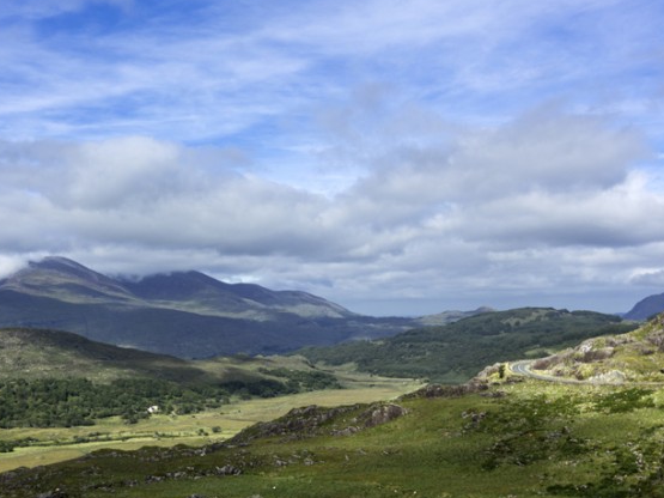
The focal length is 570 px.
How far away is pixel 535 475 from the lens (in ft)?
213

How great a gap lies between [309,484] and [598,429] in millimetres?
37799

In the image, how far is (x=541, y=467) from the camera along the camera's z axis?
6782cm

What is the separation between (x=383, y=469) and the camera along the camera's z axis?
7840 cm

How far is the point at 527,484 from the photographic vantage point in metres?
62.5

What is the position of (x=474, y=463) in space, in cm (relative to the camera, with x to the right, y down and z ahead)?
(1816, 2825, 7513)

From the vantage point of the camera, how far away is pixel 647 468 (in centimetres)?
5782

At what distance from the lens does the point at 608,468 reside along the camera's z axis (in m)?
61.4

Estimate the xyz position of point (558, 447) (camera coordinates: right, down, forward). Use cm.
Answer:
(2768, 2492, 7302)

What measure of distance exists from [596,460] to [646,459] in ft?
18.8

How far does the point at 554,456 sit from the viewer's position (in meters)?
70.5

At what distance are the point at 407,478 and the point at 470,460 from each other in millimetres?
10045

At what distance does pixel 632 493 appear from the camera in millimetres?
51939

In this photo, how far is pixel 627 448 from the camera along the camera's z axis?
216 ft

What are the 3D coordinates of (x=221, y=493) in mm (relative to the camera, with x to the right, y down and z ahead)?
(-14608, 32193, 71517)
